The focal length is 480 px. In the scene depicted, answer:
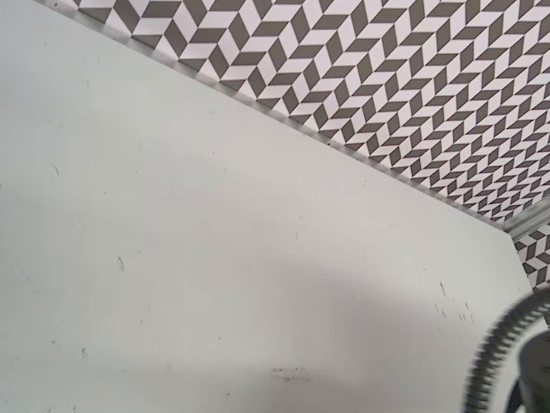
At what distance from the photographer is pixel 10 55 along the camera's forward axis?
15.11 inches

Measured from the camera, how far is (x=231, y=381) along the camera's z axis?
1.139 feet

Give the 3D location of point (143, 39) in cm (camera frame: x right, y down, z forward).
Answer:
(-12.8, -15.4, 51.3)

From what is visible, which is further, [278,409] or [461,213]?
[461,213]

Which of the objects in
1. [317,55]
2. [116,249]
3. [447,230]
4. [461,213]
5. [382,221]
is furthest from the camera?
[461,213]

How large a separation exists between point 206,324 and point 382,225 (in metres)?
0.310

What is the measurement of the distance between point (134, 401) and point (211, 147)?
24.3 cm

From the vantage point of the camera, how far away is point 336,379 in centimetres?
41.3

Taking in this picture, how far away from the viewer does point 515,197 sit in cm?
84.7

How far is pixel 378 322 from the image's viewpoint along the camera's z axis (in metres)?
0.493

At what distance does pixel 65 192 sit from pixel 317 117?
0.361 metres

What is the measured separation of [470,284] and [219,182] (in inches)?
16.41

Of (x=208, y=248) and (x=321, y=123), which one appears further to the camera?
(x=321, y=123)

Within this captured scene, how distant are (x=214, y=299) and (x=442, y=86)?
41.1 cm

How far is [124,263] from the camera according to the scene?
0.347 metres

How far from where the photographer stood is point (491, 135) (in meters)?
0.697

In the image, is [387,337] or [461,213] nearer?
[387,337]

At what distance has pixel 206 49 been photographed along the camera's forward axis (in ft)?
1.738

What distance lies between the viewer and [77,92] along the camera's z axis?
40.5 centimetres

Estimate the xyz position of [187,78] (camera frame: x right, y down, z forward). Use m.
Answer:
(-0.083, -0.116, 0.502)

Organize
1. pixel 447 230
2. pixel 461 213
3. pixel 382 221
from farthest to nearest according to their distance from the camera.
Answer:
pixel 461 213 → pixel 447 230 → pixel 382 221

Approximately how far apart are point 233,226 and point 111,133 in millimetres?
123

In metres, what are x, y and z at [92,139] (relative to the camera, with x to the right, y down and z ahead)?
(-0.139, -0.045, 0.389)
